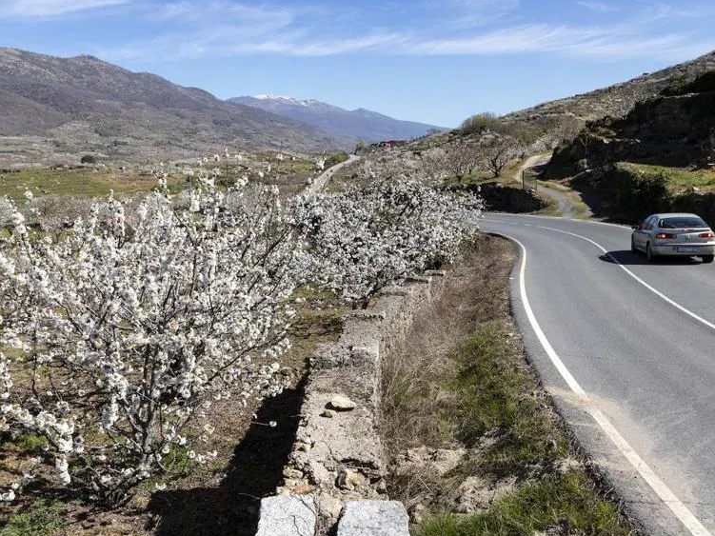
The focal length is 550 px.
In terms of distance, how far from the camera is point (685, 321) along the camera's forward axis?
1153 centimetres

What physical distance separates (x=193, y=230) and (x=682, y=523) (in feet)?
19.1

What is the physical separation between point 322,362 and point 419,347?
339 cm

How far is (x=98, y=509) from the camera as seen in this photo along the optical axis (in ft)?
19.8

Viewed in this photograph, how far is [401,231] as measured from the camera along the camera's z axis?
16.7 meters

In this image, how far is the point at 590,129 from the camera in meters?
52.4

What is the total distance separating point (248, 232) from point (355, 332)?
7.85 ft

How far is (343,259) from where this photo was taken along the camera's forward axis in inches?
543

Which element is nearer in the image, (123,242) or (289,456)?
(289,456)

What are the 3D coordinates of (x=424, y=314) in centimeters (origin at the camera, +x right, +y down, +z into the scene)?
(156, 110, 1297)

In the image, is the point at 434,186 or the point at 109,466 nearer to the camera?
the point at 109,466

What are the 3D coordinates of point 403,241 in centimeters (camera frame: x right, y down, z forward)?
(128, -75, 1553)

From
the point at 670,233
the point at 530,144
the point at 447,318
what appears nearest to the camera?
the point at 447,318

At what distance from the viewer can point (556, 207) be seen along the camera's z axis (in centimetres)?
4011

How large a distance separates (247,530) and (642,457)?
169 inches

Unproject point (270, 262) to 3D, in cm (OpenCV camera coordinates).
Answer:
(-141, -9, 890)

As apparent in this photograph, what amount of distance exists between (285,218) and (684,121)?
43.1 metres

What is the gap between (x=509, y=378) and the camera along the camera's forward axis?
28.1 feet

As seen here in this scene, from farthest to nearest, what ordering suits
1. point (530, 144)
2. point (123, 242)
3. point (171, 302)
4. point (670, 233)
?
point (530, 144) → point (670, 233) → point (123, 242) → point (171, 302)

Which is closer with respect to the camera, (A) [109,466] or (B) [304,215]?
(A) [109,466]

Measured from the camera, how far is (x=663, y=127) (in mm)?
43496

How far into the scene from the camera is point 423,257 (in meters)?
16.8

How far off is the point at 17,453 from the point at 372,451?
16.5 feet
